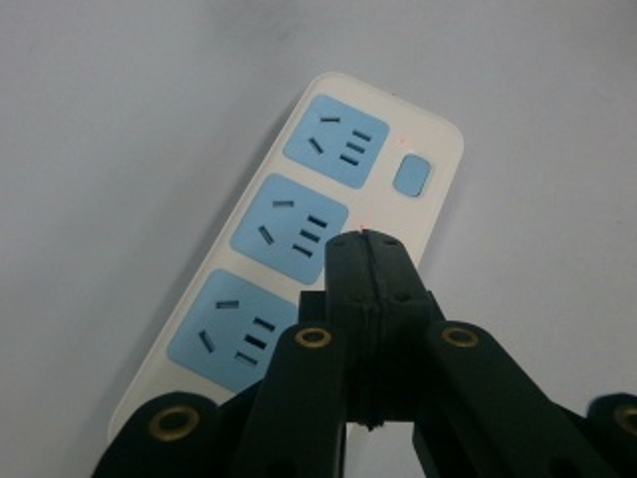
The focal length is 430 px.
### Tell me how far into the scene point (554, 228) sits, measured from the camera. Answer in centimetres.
19.9

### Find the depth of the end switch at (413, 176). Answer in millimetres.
170

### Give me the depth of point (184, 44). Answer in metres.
0.217

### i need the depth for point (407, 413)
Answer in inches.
3.2

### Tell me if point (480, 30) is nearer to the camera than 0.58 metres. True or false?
True.

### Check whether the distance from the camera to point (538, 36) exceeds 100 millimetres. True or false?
True.

